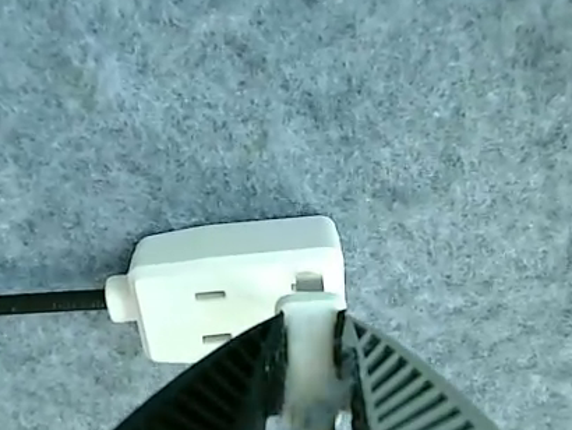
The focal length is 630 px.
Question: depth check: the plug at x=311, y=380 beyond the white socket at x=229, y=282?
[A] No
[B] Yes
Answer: A

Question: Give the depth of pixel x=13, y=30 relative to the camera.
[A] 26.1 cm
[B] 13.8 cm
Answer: B

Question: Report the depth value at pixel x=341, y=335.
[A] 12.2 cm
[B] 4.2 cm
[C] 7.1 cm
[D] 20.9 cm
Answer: A

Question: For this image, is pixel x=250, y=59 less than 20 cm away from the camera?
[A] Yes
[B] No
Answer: A

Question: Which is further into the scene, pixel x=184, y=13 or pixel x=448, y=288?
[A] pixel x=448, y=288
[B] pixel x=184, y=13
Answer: A

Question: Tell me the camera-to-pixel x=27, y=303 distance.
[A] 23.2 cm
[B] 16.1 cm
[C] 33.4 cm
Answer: B

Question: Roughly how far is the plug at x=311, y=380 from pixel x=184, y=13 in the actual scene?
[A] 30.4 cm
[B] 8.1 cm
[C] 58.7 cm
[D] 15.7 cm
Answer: B

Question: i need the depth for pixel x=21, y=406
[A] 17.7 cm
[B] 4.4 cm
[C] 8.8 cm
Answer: A

